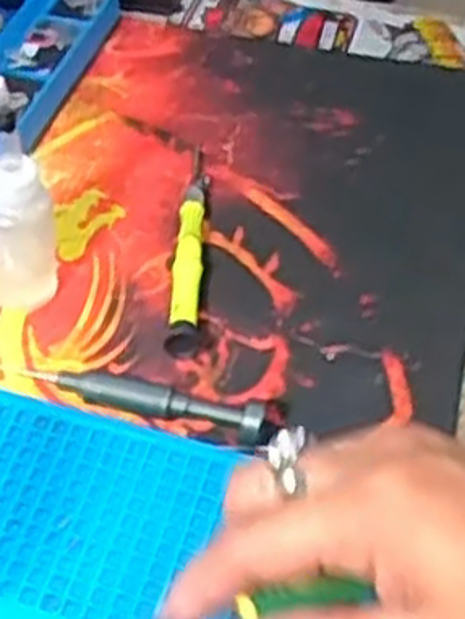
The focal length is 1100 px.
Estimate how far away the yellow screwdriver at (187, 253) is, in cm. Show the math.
Opposite edges: (196, 153), (183, 354)
Actual size across the line of sight: about 9.1 cm
Size in the image = sqrt((196 - 183)^2 + (354 - 153)^2) = 201 px
Depth = focal length * actual size / size in the image = 1100 * 9.1 / 201 = 49.8 cm
